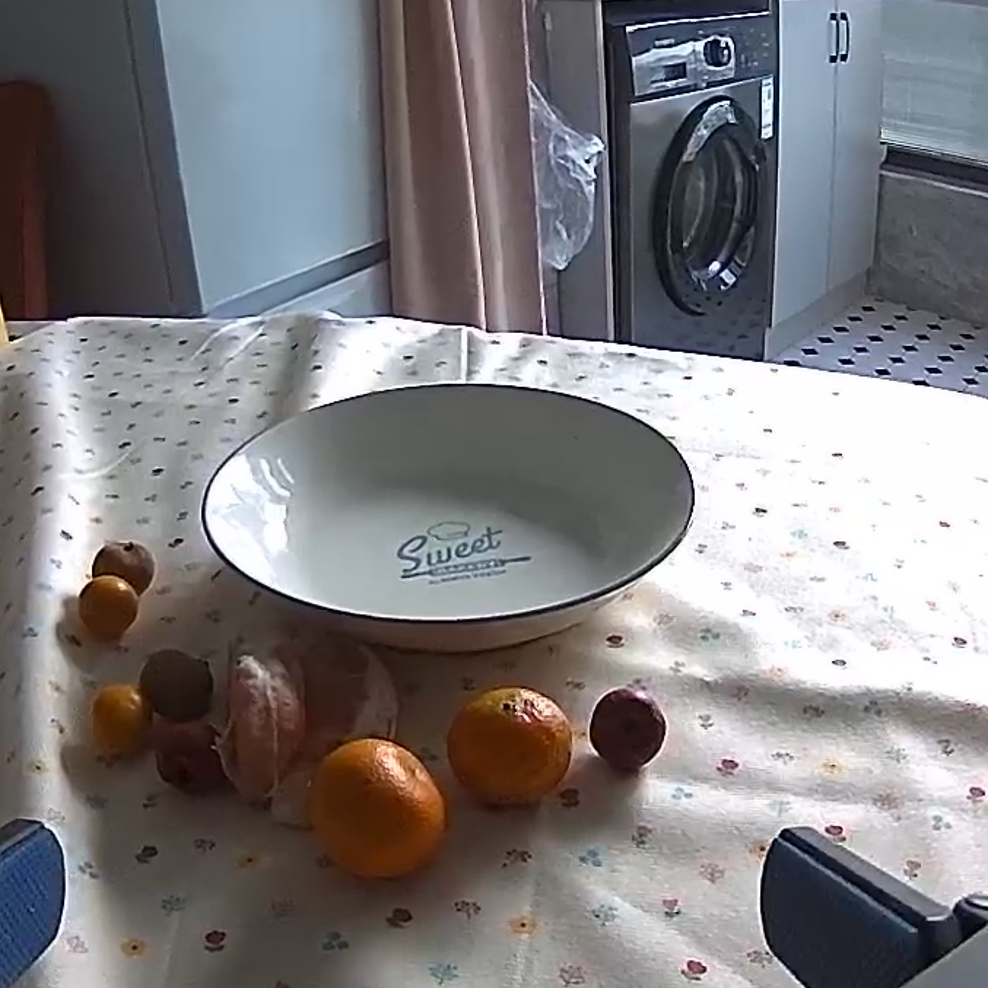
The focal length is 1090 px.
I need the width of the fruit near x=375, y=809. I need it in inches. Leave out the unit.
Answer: 1.5
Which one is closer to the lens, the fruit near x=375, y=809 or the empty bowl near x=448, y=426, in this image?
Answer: fruit
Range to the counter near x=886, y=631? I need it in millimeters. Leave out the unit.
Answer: 401
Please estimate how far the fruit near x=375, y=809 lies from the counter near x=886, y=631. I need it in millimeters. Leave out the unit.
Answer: 222
